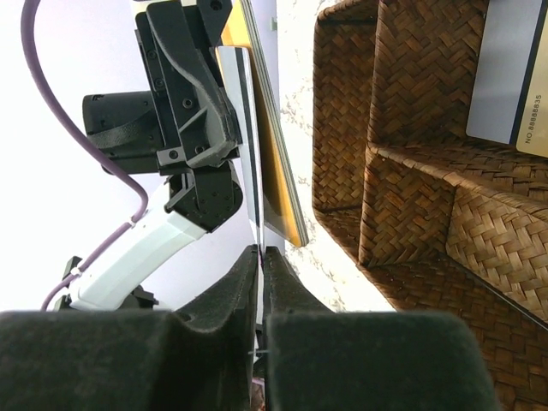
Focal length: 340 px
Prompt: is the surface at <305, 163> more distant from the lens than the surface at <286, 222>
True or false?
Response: true

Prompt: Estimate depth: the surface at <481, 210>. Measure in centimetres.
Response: 23.5

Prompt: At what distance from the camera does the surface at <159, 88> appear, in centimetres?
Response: 21.6

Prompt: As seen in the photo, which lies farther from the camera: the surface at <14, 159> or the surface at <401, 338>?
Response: surface at <14, 159>

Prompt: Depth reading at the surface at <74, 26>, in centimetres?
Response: 64.1

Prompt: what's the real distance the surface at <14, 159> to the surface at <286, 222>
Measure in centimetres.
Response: 78.4

